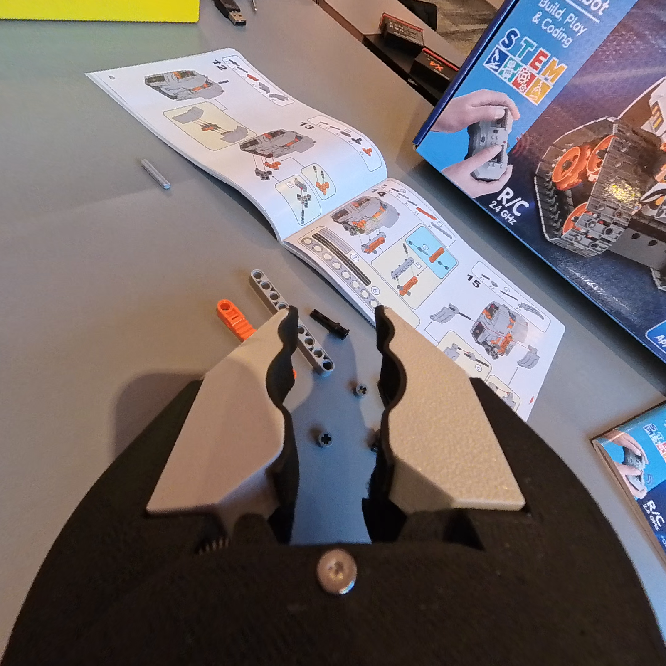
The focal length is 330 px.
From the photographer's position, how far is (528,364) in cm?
22.2

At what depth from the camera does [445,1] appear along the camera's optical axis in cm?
305.5

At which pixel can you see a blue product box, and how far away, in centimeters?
[612,133], 20.9 centimeters

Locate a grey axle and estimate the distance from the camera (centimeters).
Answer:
[155,173], 20.6 centimeters

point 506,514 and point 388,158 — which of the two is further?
point 388,158

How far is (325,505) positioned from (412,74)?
468 millimetres

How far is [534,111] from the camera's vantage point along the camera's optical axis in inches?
8.89

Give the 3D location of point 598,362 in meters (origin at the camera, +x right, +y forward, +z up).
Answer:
(0.201, 0.246, -0.022)

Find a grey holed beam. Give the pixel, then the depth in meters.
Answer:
(289,319), 0.124 meters

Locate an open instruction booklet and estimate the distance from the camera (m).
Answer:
[331,215], 0.231 m

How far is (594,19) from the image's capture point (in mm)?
199

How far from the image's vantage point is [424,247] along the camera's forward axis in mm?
242

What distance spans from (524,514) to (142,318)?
0.559 ft

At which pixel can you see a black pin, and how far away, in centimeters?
[329,324], 19.0 centimeters

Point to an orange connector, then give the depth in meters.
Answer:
(235, 319), 0.171 meters

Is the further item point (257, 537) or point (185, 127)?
point (185, 127)

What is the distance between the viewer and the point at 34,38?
237 mm

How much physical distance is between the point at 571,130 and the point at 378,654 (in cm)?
29.2

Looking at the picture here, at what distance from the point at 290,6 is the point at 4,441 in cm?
48.4

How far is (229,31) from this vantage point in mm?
317

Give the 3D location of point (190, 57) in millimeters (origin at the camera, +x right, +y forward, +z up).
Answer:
(-115, 279, 224)

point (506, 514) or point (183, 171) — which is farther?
point (183, 171)

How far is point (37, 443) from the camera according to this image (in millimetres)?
131
